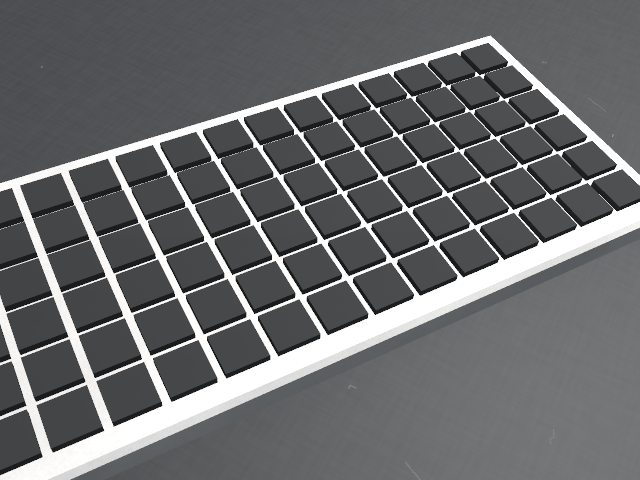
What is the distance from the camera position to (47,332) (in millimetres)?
254

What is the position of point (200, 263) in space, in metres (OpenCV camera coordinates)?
(-0.043, 0.009, 0.276)

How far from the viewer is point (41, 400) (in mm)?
242

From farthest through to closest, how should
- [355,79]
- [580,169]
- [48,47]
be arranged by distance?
[48,47]
[355,79]
[580,169]

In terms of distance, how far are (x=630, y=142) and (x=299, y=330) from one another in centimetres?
19.5

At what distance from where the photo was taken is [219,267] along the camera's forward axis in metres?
0.275

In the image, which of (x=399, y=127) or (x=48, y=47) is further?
(x=48, y=47)

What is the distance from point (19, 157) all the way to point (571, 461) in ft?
0.823

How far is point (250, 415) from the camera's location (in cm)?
25.8

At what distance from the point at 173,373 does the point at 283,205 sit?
0.082m

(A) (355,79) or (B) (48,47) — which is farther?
(B) (48,47)

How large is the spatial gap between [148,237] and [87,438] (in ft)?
0.266

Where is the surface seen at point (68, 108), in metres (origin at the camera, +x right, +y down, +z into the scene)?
(-0.115, -0.060, 0.350)

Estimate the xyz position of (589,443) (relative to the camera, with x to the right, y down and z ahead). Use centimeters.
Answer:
(9.1, 6.9, 25.8)

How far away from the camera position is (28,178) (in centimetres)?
30.2

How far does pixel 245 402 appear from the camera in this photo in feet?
0.813

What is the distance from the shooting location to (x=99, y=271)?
0.271m

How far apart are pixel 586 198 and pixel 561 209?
0.013m

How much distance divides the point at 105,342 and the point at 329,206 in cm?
9.9

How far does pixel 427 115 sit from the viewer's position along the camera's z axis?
1.112 ft

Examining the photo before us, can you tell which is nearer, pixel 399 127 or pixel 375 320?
pixel 375 320

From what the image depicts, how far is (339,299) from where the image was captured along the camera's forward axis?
0.883 ft

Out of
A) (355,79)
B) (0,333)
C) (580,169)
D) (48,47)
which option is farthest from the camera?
(48,47)
